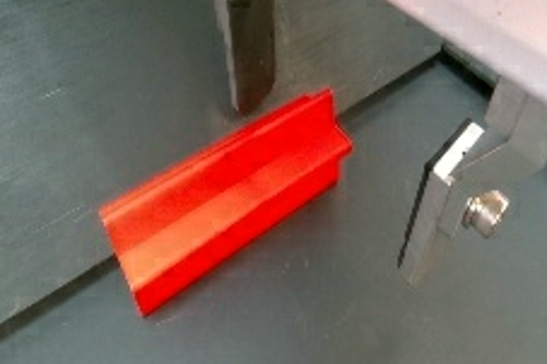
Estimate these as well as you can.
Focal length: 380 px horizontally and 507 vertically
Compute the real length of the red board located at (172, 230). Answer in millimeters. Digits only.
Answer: 101
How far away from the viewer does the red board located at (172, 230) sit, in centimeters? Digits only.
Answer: 14.2
